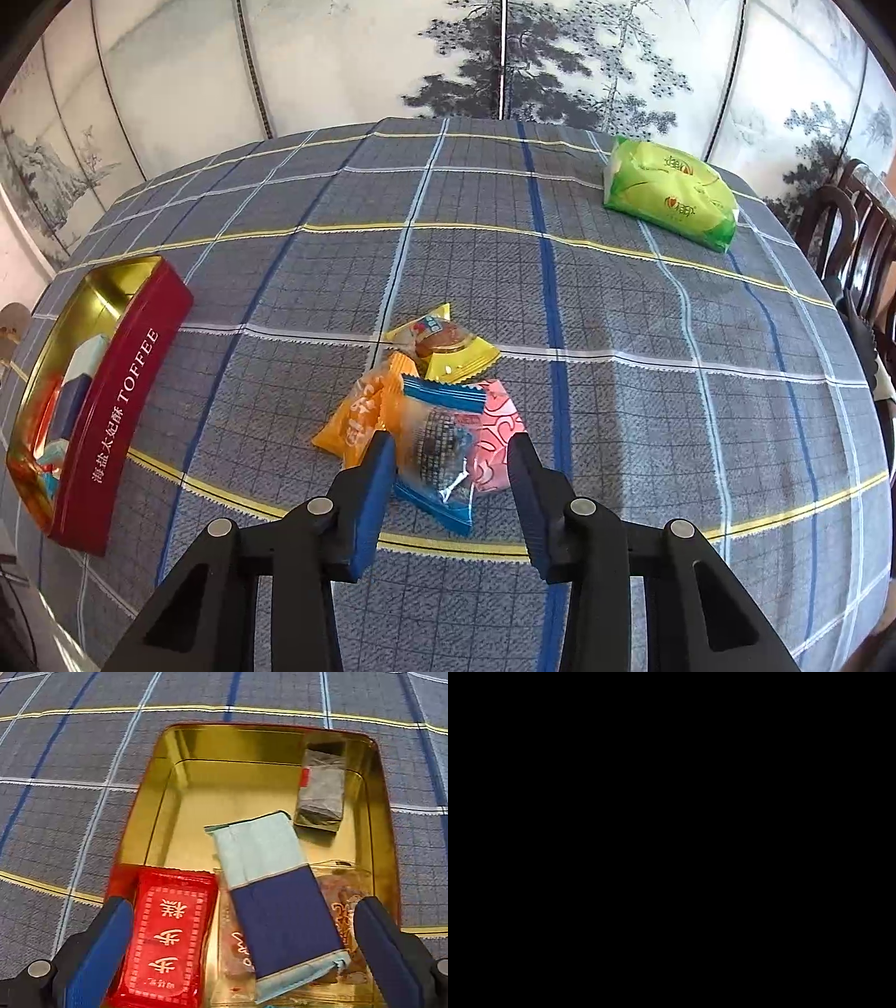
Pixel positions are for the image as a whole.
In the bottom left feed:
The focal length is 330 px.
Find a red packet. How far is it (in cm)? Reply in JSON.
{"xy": [166, 947], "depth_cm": 20.0}
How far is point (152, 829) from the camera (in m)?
0.258
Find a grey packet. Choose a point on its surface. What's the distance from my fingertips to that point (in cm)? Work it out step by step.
Where the fingertips would meet: at (243, 898), depth ~ 13.1 cm
Grey packet: at (321, 786), depth ~ 24.3 cm
Ahead = object depth - fingertip depth = 24.3 - 13.1 = 11.2 cm
Right of the fingertips ~ 5.9 cm
Down from the fingertips ~ -5.4 cm
Distance = sqrt(ahead**2 + right**2 + down**2) = sqrt(11.2**2 + 5.9**2 + (-5.4)**2) = 13.8 cm
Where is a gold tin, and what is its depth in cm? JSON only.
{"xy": [160, 792], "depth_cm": 26.7}
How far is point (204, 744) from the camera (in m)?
0.275
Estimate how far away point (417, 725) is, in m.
0.314
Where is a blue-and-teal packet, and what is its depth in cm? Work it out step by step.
Pixel: (278, 904)
Edges: (236, 915), (320, 890)
Span in the image = sqrt((320 - 236)**2 + (915 - 890)**2) = 88 px
Actual span ~ 5.2 cm
Depth = focal length * actual span / span in the image = 330 * 5.2 / 88 = 19.5 cm
